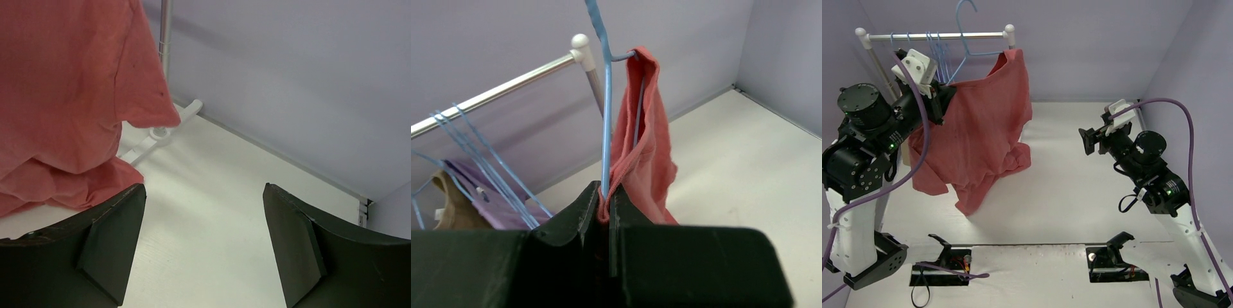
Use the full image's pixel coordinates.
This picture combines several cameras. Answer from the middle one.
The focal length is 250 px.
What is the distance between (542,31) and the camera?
57.4cm

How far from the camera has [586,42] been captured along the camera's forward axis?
433 millimetres

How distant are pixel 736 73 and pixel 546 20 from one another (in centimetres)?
78.0

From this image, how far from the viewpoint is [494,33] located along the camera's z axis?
0.529 metres

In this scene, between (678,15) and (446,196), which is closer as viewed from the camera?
(446,196)

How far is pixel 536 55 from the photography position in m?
0.602

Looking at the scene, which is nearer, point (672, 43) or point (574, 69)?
point (574, 69)

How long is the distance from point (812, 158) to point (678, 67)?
499mm

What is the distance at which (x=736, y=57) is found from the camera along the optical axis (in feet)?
3.103

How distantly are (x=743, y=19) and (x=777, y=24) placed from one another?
0.370ft

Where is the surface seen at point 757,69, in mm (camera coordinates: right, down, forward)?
(525, -321, 904)

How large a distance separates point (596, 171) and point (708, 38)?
58.1 centimetres

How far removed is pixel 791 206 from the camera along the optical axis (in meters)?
0.666

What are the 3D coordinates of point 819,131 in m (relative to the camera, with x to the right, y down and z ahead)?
(0.673, -0.087, 0.811)

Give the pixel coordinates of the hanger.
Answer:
[605,115]

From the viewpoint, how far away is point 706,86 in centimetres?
97.4

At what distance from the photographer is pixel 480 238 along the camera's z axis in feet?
0.110

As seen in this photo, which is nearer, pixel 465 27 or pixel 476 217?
pixel 465 27
